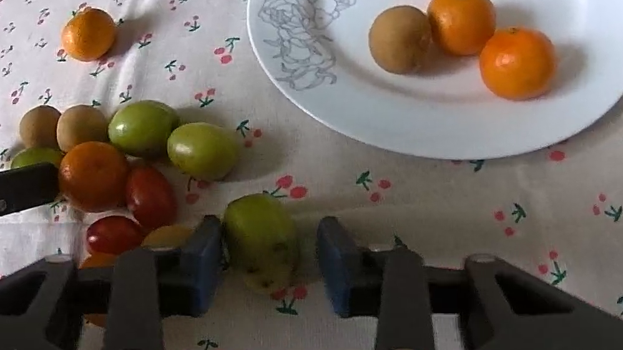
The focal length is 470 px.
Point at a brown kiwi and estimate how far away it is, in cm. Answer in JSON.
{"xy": [400, 38], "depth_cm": 18.3}
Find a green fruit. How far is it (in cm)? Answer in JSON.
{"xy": [261, 241], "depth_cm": 15.1}
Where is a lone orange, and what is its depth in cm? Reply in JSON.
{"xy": [89, 34], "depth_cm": 25.7}
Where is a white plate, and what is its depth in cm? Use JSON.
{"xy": [586, 85], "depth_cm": 15.9}
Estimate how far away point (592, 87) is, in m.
0.158
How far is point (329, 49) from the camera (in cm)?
21.4
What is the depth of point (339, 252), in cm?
10.5
